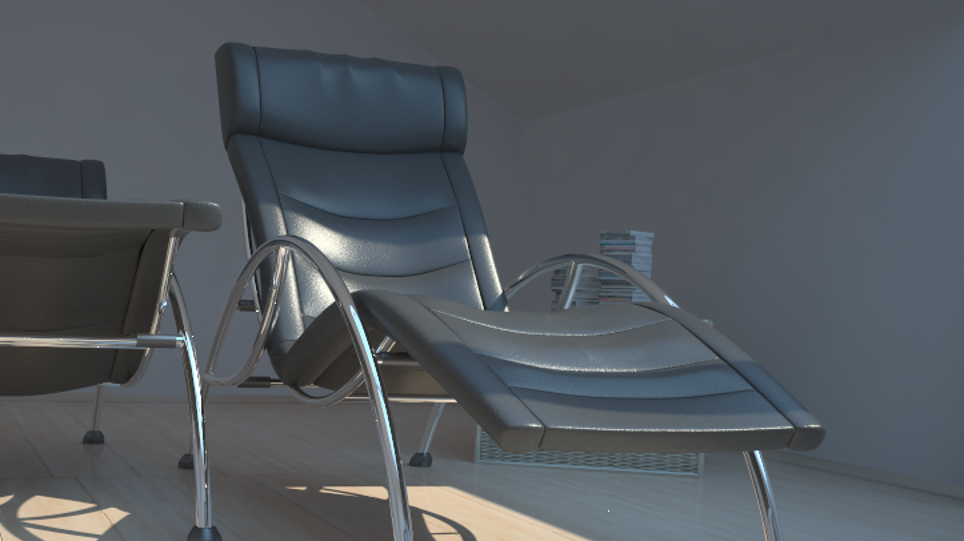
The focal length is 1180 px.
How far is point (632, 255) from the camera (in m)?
3.991
